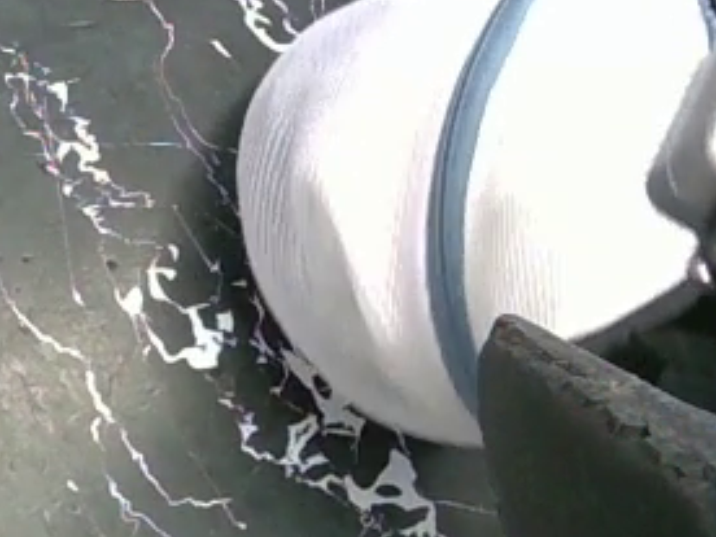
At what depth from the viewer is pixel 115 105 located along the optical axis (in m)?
0.400

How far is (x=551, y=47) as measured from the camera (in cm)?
30.5

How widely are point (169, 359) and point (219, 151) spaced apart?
0.082 metres

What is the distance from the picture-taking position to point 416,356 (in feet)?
1.042

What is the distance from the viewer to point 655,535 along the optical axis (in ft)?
0.341

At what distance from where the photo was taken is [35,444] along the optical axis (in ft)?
1.162

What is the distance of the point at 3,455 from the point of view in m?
0.349

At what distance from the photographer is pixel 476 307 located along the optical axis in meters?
0.304

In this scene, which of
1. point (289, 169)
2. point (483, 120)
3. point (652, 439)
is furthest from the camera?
point (289, 169)

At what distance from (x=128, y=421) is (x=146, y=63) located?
0.439 feet

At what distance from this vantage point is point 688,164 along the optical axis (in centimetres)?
20.7

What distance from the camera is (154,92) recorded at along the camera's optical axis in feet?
1.340

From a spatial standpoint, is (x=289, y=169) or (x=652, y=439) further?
(x=289, y=169)

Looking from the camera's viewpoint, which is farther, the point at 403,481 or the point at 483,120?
the point at 403,481

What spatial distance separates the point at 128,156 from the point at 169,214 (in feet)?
0.084

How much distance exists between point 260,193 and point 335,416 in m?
0.096

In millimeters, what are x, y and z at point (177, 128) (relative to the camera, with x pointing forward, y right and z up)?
(408, -67, 52)

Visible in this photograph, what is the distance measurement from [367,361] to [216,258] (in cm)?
9.3

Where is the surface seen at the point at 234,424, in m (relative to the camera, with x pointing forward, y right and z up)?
(0.386, -0.043, -0.053)

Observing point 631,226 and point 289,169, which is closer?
point 631,226

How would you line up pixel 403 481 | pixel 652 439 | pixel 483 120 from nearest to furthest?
pixel 652 439 < pixel 483 120 < pixel 403 481

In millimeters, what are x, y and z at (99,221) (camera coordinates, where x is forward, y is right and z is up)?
(385, -90, 16)
